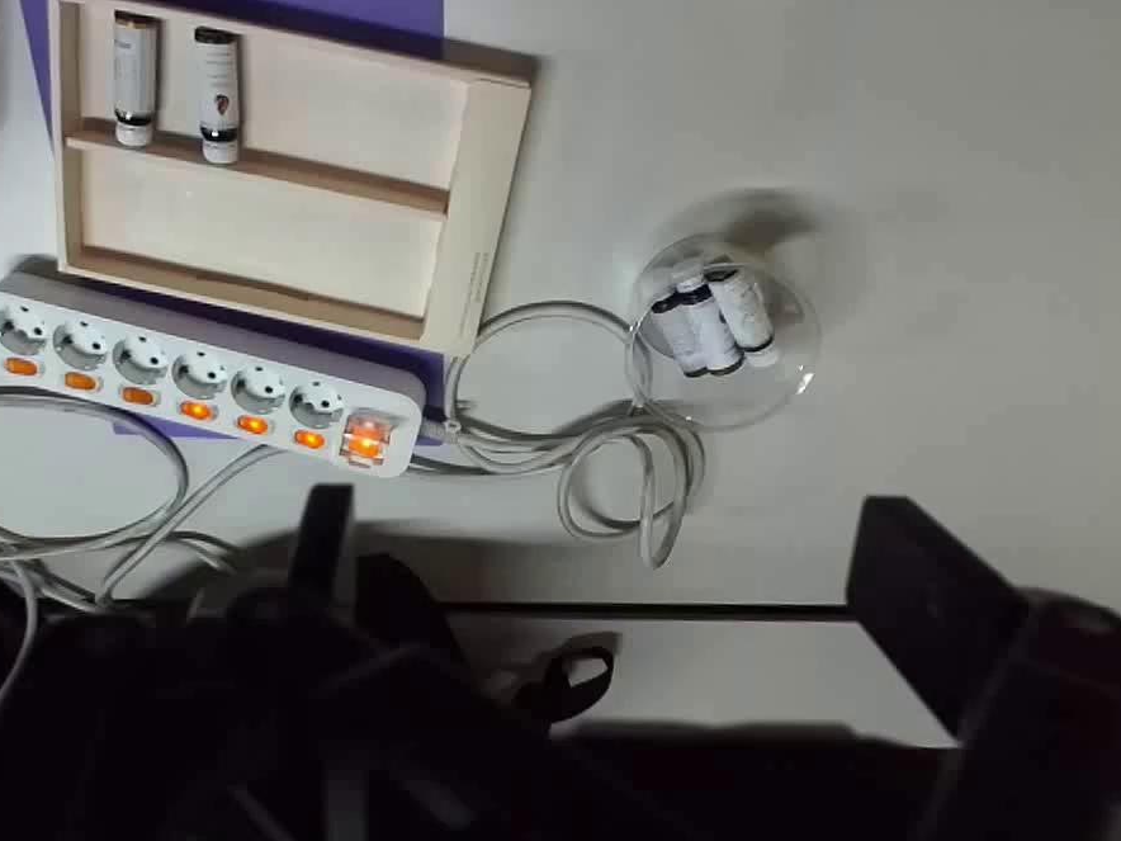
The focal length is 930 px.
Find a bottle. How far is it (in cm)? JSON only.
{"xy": [133, 26], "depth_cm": 56.7}
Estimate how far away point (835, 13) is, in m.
0.554
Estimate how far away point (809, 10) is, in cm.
55.4
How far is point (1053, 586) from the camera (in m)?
0.776
